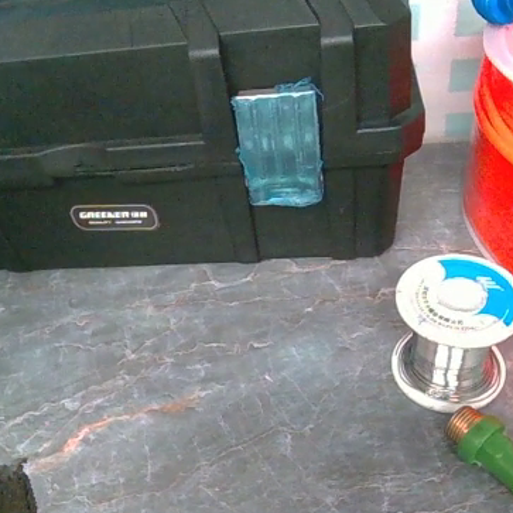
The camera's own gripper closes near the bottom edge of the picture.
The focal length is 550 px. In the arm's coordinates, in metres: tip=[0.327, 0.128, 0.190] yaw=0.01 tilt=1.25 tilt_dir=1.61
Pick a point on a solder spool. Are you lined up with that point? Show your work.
Solder spool: at (461, 303)
Spot straight below the gripper: below the picture
Gap right in the picture: about 0.084 m
Gap up in the picture: about 0.153 m
Picture right, in the arm's axes = (cos(yaw), sin(yaw)) = (cos(0.01), sin(0.01)) = (1.000, 0.010)
Picture up, in the arm's axes = (-sin(yaw), cos(yaw)) = (-0.010, 1.000)
Move = gap right * picture right + gap up * picture up = 0.084 * (1.000, 0.010) + 0.153 * (-0.010, 1.000) = (0.082, 0.154) m
Target = tip + move = (0.327, 0.128) + (0.082, 0.154) = (0.409, 0.282) m
Length of the move = sqrt(0.082^2 + 0.154^2) = 0.174 m
Lined up (within 0.02 m)? 0.174 >= 0.02, so no
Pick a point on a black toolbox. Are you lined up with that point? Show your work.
Black toolbox: at (47, 122)
Spot straight below the gripper: below the picture
Gap right in the picture: about -0.134 m
Gap up in the picture: about 0.241 m
Picture right, in the arm's axes = (cos(yaw), sin(yaw)) = (cos(0.01), sin(0.01)) = (1.000, 0.010)
Picture up, in the arm's axes = (-sin(yaw), cos(yaw)) = (-0.010, 1.000)
Move = gap right * picture right + gap up * picture up = -0.134 * (1.000, 0.010) + 0.241 * (-0.010, 1.000) = (-0.136, 0.240) m
Target = tip + move = (0.327, 0.128) + (-0.136, 0.240) = (0.191, 0.368) m
Length of the move = sqrt((-0.136)^2 + 0.240^2) = 0.276 m
Lined up (within 0.02 m)? 0.276 >= 0.02, so no
